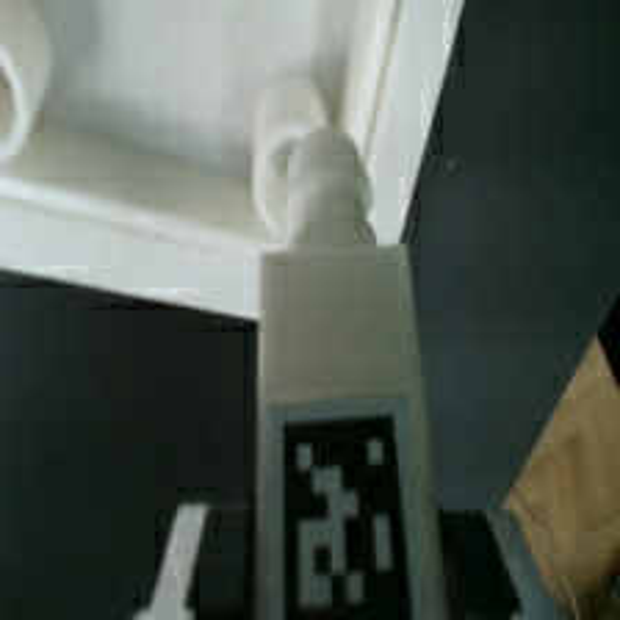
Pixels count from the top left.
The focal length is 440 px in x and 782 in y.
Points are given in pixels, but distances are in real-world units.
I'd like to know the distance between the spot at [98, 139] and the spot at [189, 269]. 51 millimeters
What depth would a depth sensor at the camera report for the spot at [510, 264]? 241 millimeters
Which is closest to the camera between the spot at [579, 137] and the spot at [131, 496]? the spot at [579, 137]
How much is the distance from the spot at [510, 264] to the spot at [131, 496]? 257 millimeters
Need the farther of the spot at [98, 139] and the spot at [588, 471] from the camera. the spot at [588, 471]
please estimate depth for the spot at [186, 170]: 197 millimeters
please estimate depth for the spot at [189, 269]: 192 millimeters
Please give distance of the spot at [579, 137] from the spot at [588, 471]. 1723 millimeters
